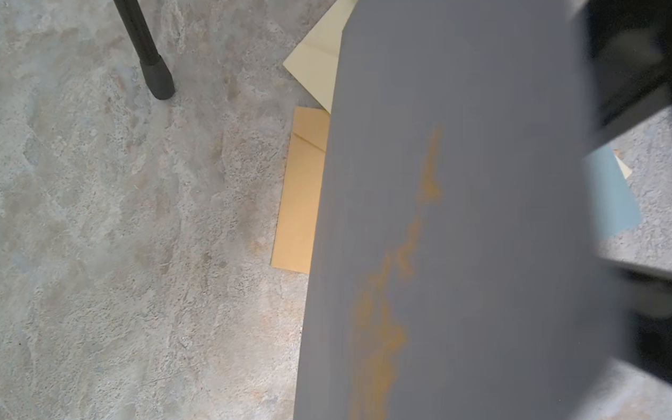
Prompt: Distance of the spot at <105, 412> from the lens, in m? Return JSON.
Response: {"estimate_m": 0.244}

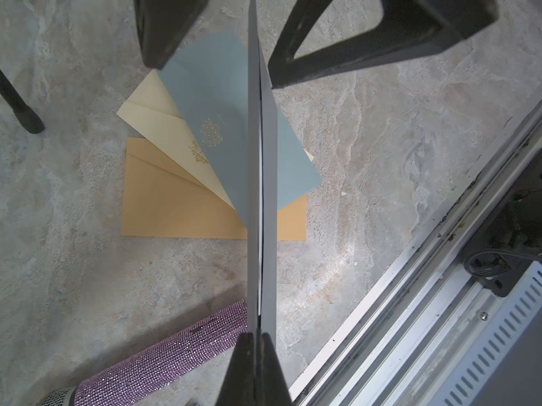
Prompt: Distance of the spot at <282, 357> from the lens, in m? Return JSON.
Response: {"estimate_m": 0.257}

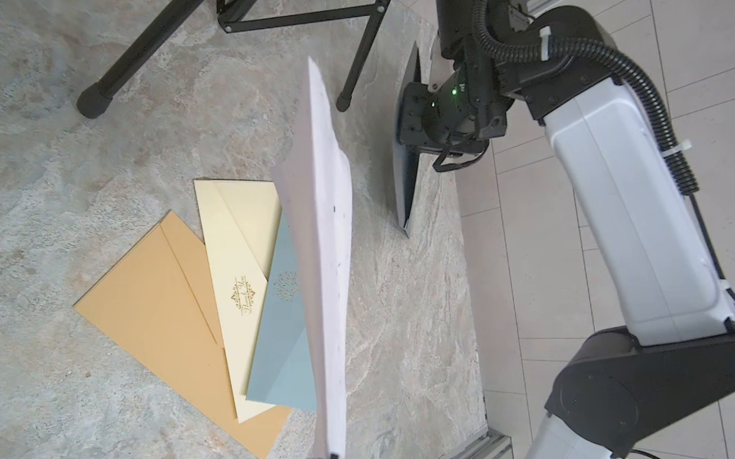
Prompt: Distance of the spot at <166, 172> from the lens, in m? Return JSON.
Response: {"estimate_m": 0.328}

